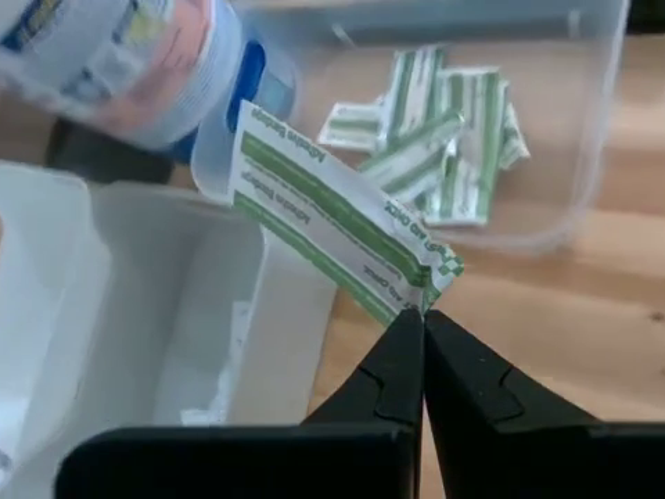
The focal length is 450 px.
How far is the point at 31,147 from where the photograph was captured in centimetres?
48.6

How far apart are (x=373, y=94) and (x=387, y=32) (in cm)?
4.0

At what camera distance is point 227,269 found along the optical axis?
32.2cm

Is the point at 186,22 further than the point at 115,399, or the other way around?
the point at 115,399

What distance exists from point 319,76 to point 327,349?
183mm

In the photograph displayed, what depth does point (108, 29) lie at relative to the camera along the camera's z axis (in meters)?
0.20

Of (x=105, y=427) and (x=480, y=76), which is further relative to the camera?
(x=105, y=427)

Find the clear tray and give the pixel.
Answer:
(583, 153)

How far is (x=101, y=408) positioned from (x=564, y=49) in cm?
35.1

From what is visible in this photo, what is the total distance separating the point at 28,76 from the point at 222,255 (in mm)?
152

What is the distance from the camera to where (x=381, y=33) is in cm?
28.2

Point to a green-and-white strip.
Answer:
[334,208]

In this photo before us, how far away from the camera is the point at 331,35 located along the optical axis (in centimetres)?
29.8

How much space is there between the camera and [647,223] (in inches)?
7.87

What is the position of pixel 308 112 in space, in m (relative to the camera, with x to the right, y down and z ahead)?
(-0.016, -0.093, 0.309)

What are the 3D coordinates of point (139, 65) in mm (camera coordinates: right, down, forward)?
(-91, -87, 223)

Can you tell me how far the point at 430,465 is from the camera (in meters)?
0.23

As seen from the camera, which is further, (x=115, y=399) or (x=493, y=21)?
(x=115, y=399)

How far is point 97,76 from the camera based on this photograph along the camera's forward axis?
218 mm
